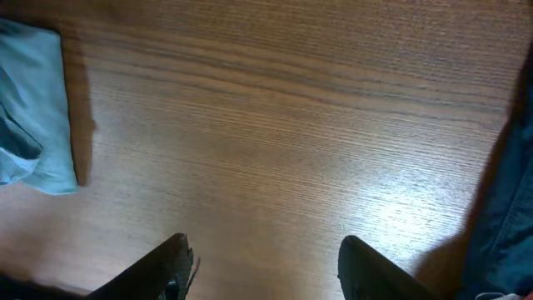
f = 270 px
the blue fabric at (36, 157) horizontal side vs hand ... left
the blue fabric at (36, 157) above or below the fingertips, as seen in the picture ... above
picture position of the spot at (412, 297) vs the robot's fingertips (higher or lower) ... lower
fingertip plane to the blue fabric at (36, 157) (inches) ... 5
